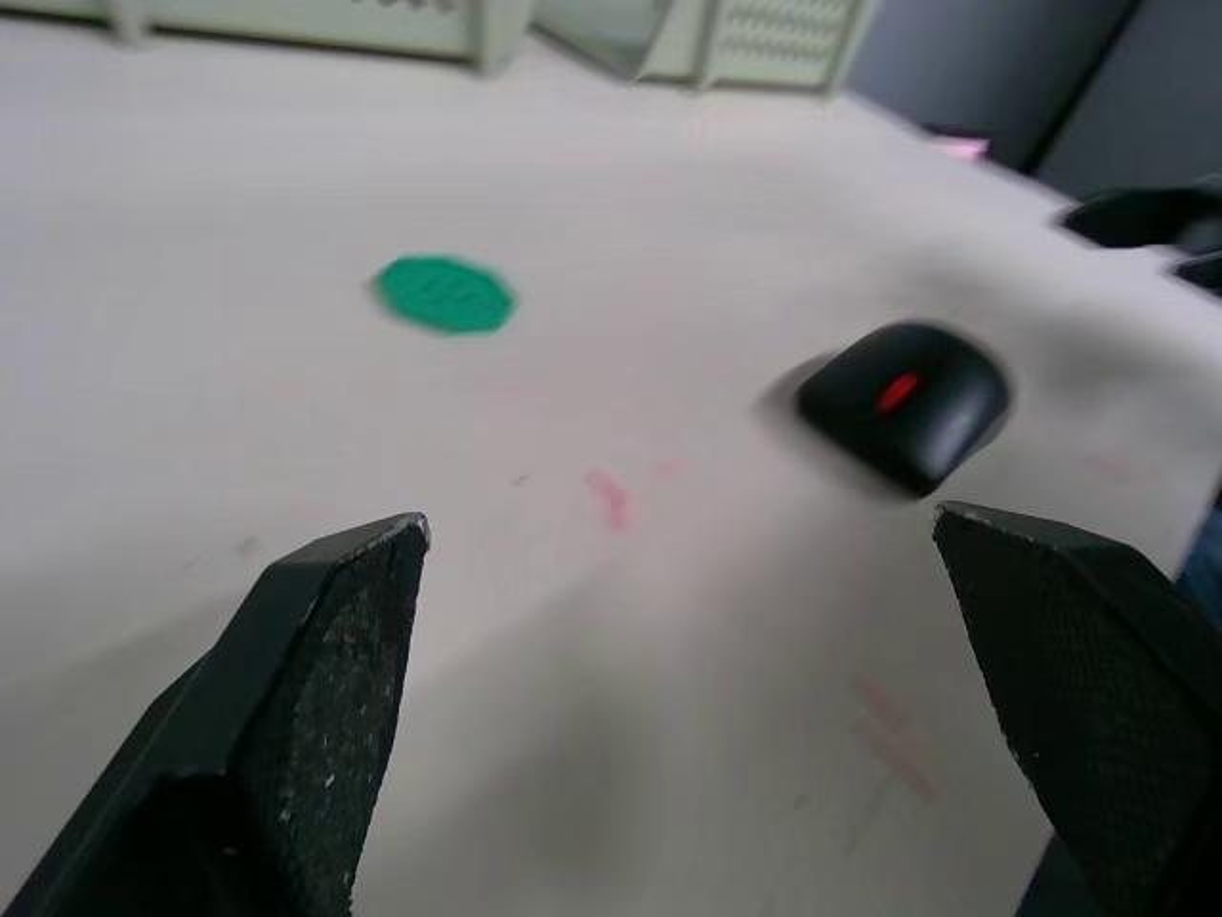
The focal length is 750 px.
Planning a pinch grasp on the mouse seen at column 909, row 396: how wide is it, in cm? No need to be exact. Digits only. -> 6
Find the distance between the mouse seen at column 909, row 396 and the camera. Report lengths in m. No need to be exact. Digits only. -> 0.25
